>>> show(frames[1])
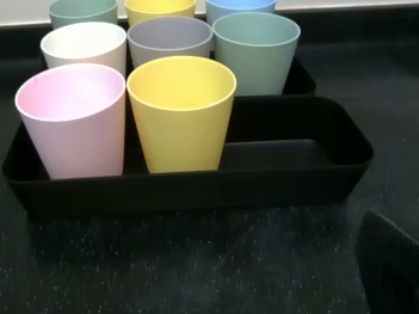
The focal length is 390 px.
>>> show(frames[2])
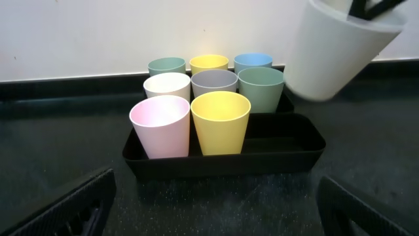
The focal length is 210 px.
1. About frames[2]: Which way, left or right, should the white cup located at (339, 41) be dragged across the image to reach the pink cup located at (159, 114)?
left
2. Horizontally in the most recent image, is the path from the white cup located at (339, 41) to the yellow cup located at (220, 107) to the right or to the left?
left
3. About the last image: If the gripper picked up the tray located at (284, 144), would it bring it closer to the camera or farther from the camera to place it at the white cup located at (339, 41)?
closer
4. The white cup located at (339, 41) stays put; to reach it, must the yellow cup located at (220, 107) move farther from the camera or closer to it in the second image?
closer
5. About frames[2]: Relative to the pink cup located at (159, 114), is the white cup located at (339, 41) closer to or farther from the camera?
closer
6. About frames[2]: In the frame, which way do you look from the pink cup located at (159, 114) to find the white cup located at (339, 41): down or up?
up
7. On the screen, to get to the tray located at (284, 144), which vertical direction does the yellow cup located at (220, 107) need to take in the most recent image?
down
